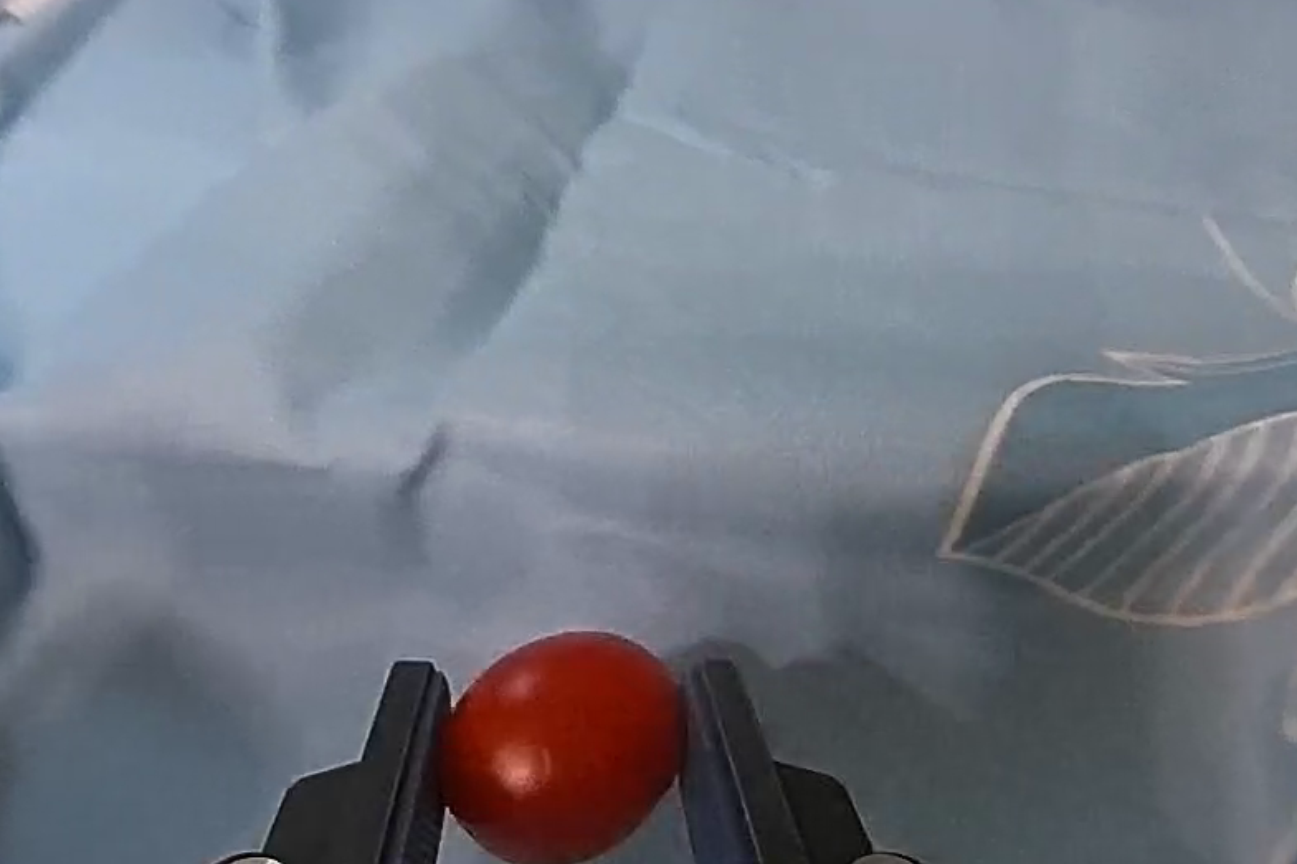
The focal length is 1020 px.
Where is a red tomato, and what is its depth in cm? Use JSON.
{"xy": [564, 744], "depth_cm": 10.9}
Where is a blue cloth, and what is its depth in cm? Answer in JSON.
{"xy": [683, 162], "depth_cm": 23.1}
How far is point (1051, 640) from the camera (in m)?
0.141
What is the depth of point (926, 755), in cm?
13.9
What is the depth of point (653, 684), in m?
0.117
